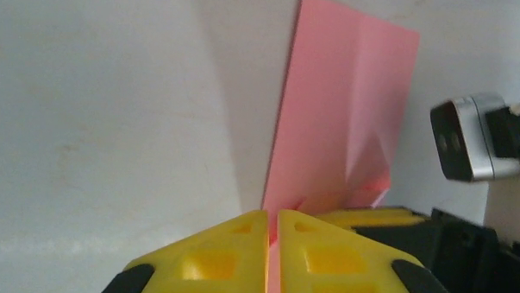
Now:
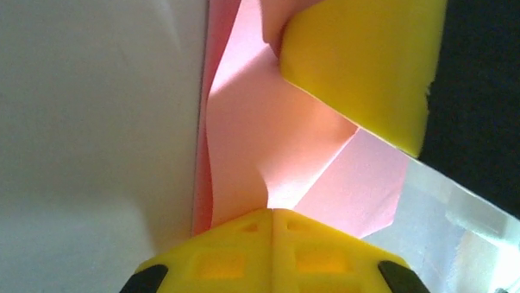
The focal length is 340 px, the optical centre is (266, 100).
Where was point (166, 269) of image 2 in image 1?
on the gripper
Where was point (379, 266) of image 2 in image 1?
on the gripper
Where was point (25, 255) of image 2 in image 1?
out of view
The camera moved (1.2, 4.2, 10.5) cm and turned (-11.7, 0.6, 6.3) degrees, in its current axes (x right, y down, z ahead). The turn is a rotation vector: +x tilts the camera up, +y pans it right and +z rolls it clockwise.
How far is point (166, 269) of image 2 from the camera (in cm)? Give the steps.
In image 1: it moves with the camera, so can't triangulate
Estimated depth ≈ 6.2 cm
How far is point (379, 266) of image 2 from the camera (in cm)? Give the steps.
In image 1: it moves with the camera, so can't triangulate
Estimated depth ≈ 6.1 cm
